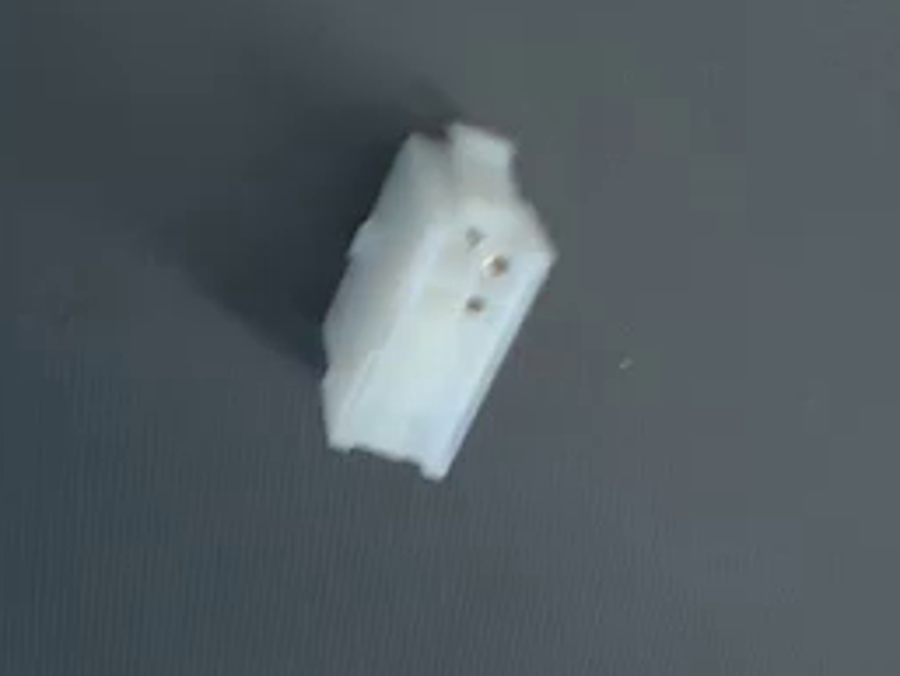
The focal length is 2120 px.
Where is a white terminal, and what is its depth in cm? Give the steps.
Location: (446, 271)
Endpoints: (355, 445), (507, 141)
Span in the image = √((507 - 355)² + (445 - 141)²) = 340 px
Real span ≈ 3.3 cm
Depth = focal length × real span / span in the image = 2120 × 3.3 / 340 = 20.6 cm
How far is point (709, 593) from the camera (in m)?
0.241
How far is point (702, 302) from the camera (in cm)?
22.1
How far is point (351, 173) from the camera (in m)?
0.210
